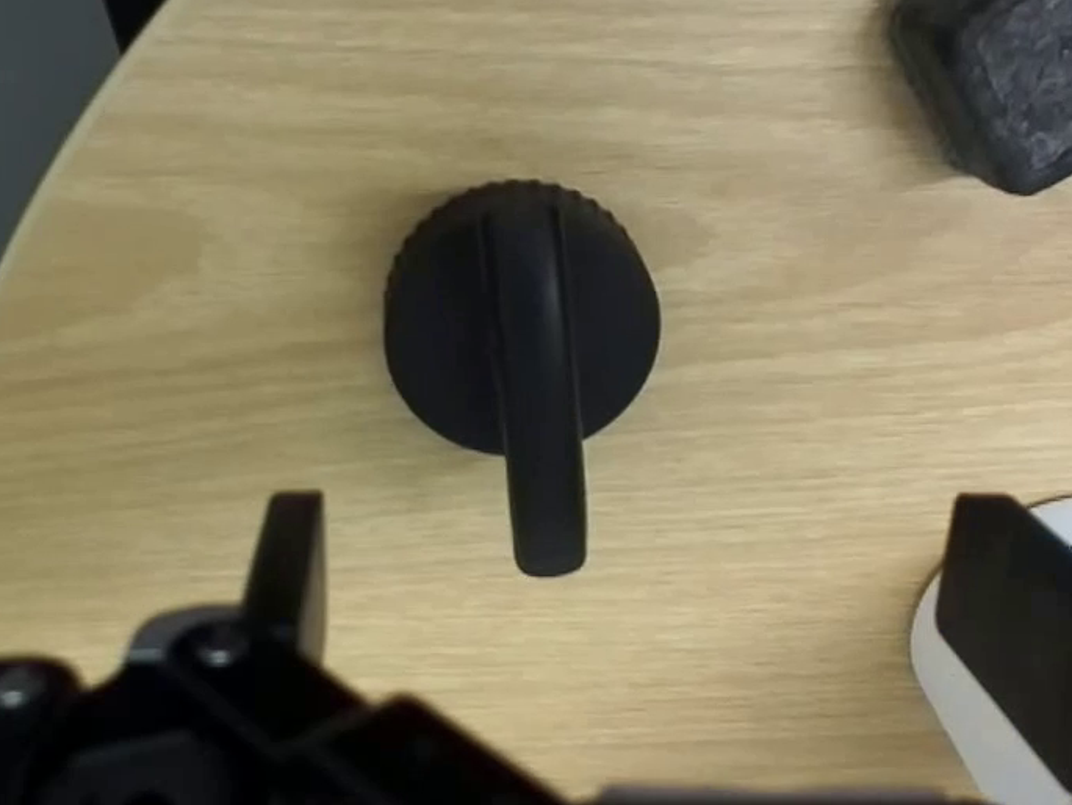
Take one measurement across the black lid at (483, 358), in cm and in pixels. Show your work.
Actual size ≈ 6.6 cm
Opposite edges: (383, 323), (627, 409)
Apparent size = √((627 − 383)² + (409 − 323)²) = 259 px
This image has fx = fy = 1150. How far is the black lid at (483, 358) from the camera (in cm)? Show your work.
Depth = focal length × actual size / apparent size = 1150 × 6.6 / 259 = 29.3 cm
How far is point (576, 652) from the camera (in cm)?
35.6
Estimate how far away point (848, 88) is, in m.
0.271
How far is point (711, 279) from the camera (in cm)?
29.5
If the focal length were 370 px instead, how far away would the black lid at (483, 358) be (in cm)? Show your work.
Depth = focal length × actual size / apparent size = 370 × 6.6 / 259 = 9.4 cm
